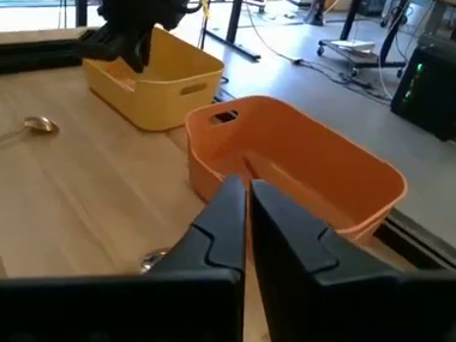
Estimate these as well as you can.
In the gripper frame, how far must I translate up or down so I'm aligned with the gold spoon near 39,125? Move 0.110 meters down.
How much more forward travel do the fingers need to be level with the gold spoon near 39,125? 0.346 meters or so.
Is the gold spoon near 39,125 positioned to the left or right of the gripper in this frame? Pretty sure it's left.
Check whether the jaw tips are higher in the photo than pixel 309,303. Yes.
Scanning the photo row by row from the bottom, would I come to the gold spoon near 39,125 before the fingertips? No.
